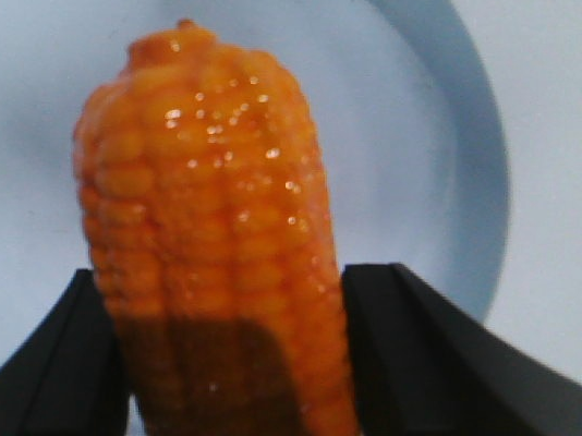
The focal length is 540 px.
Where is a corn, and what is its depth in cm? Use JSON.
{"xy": [203, 193], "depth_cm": 8.0}
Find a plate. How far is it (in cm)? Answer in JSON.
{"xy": [23, 10], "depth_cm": 14.8}
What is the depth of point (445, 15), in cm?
14.5
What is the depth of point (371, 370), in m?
0.088
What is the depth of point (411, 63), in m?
0.150
